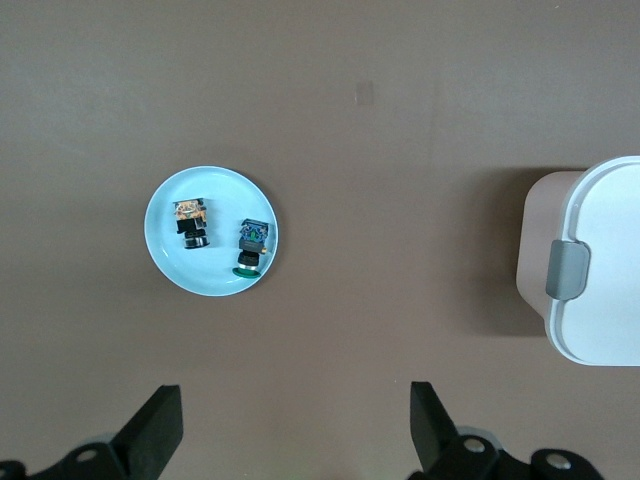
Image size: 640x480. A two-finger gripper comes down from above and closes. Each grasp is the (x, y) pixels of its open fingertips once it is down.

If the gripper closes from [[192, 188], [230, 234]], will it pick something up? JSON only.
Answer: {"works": false, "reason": "slips"}

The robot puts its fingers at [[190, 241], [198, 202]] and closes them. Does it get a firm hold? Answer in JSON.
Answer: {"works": false, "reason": "too_narrow"}

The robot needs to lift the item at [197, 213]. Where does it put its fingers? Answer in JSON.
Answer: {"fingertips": [[174, 223], [214, 220]]}

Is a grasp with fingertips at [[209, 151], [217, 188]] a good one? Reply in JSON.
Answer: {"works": true}

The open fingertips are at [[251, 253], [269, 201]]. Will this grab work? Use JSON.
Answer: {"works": false, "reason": "too_narrow"}

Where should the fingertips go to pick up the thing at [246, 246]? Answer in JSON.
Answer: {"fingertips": [[236, 231], [284, 231]]}

